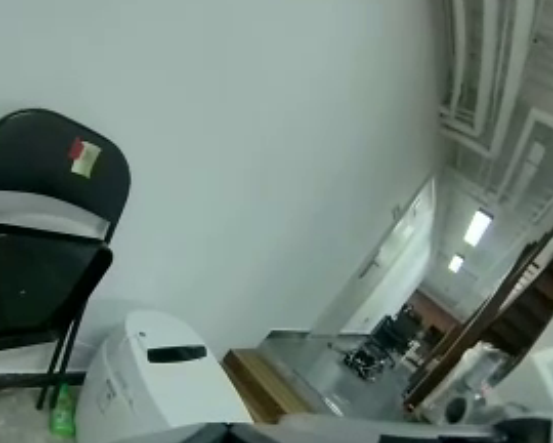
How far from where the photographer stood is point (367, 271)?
337.0 cm

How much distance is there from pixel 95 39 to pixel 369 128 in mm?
1491

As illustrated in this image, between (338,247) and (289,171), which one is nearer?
(289,171)

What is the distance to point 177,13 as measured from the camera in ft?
2.36

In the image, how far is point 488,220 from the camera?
11.604 feet

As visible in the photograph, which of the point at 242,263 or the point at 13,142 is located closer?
the point at 13,142

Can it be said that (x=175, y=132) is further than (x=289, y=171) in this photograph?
No

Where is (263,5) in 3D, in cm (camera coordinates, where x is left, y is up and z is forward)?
(2.2, 67.9, 89.6)

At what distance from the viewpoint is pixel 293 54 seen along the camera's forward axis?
42.92 inches

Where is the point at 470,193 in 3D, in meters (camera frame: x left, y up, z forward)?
(-2.271, 0.370, 3.471)

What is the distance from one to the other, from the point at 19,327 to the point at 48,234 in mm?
379

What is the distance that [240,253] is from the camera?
1466 millimetres

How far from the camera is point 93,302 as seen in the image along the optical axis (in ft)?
3.10

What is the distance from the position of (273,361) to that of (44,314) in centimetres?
173.3

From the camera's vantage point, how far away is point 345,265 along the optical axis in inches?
106.04

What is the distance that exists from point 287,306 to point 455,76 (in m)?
2.00

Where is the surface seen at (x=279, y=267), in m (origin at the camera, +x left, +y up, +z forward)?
(-0.022, -0.273, 1.834)

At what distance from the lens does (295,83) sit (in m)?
1.17

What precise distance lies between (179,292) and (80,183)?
0.73 metres

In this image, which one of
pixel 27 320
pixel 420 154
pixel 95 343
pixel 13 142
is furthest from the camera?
pixel 420 154

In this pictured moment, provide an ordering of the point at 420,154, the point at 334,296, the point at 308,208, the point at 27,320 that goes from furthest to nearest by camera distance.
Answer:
the point at 334,296
the point at 420,154
the point at 308,208
the point at 27,320

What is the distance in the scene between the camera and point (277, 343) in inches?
94.29

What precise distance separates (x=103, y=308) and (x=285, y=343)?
1863mm
